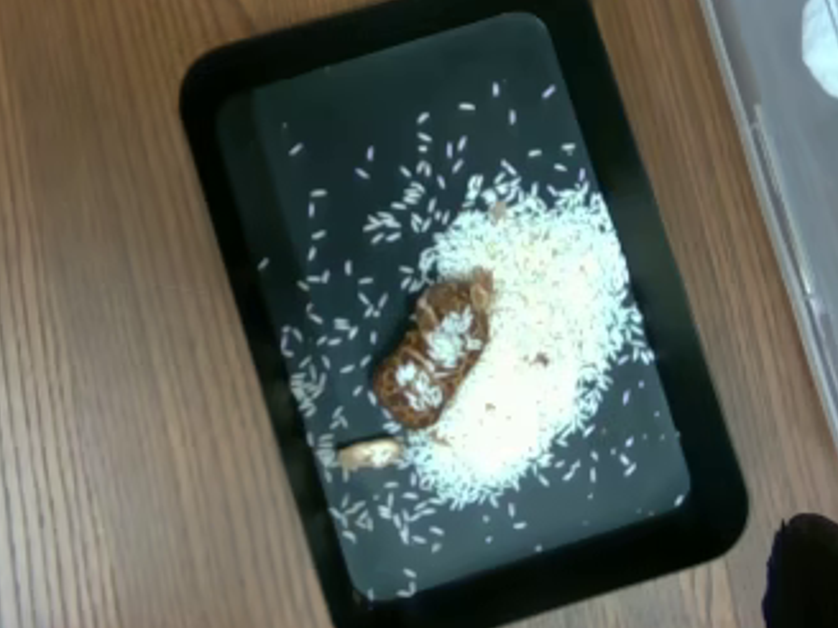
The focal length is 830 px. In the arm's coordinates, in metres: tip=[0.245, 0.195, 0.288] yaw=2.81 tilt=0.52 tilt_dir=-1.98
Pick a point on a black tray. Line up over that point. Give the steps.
Black tray: at (307, 95)
Going straight down, the gripper lands at: (345, 369)
Error right in the picture ≈ -0.019 m
Error up in the picture ≈ 0.130 m
Picture right, in the arm's axes = (cos(yaw), sin(yaw)) = (cos(2.81), sin(2.81)) = (-0.946, 0.326)
Picture up, in the arm's axes = (-sin(yaw), cos(yaw)) = (-0.326, -0.946)
Move = error right · picture right + error up · picture up = -0.019 · (-0.946, 0.326) + 0.130 · (-0.326, -0.946) = (-0.024, -0.129) m
Target = tip + move = (0.245, 0.195) + (-0.024, -0.129) = (0.221, 0.066) m
Distance to move = √((-0.024)² + (-0.129)²) = 0.131 m
Already lined up (within 0.02 m)? 0.131 ≥ 0.02, so no
